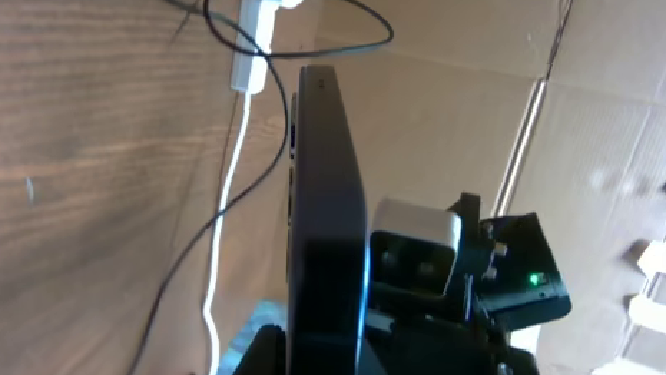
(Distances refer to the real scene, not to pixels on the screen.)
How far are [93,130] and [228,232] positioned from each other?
375 mm

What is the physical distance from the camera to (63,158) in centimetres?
27.8

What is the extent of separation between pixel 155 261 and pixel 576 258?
82.3cm

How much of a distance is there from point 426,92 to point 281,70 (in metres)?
0.320

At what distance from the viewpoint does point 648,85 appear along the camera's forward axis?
869 millimetres

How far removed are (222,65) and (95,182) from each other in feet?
0.730

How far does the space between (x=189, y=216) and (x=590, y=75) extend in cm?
76.5

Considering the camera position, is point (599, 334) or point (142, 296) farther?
point (599, 334)

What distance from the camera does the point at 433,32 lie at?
89.6 centimetres

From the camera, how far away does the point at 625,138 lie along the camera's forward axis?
89.2 cm

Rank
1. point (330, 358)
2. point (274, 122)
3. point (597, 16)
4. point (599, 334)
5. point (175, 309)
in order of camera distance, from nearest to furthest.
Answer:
point (330, 358)
point (175, 309)
point (274, 122)
point (597, 16)
point (599, 334)

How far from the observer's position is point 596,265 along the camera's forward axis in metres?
0.945

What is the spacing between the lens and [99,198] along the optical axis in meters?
0.327

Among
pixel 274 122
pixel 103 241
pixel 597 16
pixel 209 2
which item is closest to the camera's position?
pixel 103 241

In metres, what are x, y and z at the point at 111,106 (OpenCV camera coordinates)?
(-0.156, -0.057, 0.315)

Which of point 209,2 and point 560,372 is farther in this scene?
point 560,372

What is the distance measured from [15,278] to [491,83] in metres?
0.842

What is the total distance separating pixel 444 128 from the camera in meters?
0.928

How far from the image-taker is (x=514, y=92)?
2.949ft

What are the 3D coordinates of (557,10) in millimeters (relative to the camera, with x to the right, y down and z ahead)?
(403, -319, 864)

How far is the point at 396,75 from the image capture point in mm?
920

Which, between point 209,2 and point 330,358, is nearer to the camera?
point 330,358

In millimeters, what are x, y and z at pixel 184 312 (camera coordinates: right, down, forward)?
(-183, 154, 558)
